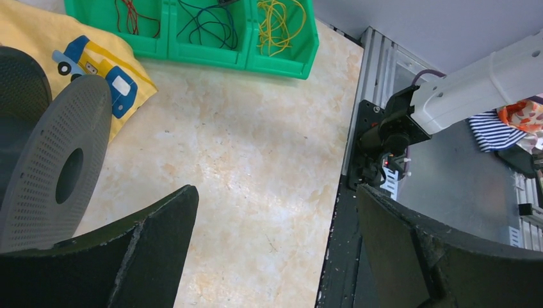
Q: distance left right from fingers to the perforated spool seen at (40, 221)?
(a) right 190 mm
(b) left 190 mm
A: b
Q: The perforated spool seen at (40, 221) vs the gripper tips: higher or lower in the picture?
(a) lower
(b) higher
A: a
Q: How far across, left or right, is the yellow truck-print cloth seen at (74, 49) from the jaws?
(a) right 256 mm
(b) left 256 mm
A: b
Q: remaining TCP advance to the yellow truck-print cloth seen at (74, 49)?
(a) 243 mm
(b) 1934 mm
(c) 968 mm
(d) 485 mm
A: a
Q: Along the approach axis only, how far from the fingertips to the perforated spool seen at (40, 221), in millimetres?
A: 19 mm.
